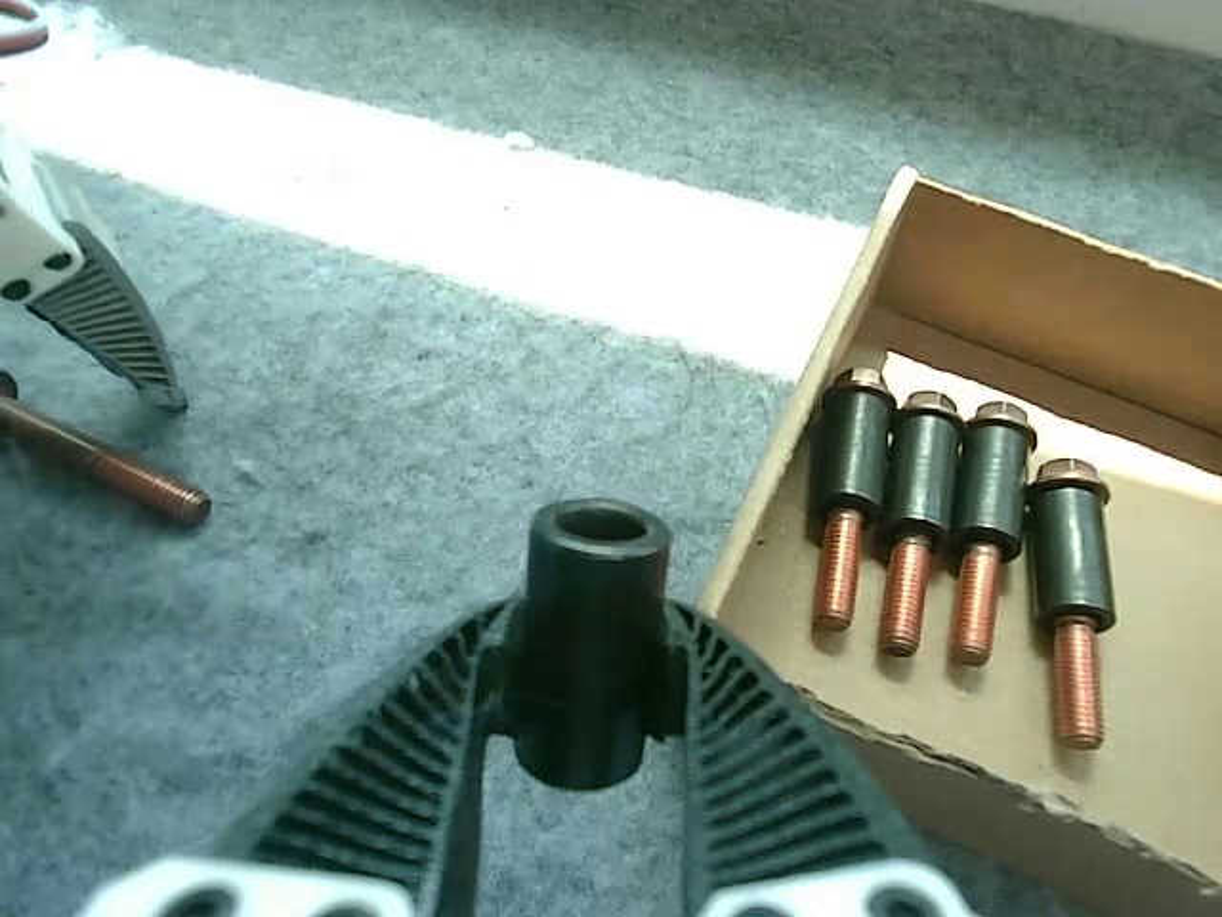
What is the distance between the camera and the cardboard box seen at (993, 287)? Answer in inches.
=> 10.1 inches
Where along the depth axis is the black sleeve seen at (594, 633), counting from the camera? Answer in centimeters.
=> 10.9 centimeters
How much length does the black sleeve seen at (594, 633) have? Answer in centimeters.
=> 3.9 centimeters
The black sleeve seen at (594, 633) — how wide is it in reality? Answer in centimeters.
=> 2.3 centimeters
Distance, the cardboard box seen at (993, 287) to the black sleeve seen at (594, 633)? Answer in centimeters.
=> 19.9 centimeters
